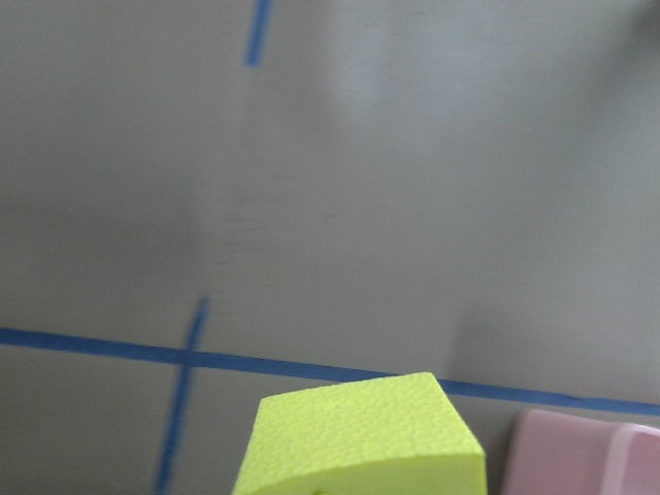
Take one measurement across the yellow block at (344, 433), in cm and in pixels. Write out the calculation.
Real size ≈ 5.4 cm
Opposite edges: (252, 433), (471, 433)
Size in the image = 471 - 252 = 219 px
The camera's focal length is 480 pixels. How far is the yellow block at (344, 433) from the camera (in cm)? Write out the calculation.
Distance = focal length × real size / size in the image = 480 × 5.4 / 219 = 11.8 cm
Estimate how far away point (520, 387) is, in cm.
34.9
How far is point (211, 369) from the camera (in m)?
0.300
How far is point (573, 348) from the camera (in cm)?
36.3
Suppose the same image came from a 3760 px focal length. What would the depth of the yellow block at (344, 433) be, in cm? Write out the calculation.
Distance = focal length × real size / size in the image = 3760 × 5.4 / 219 = 92.7 cm
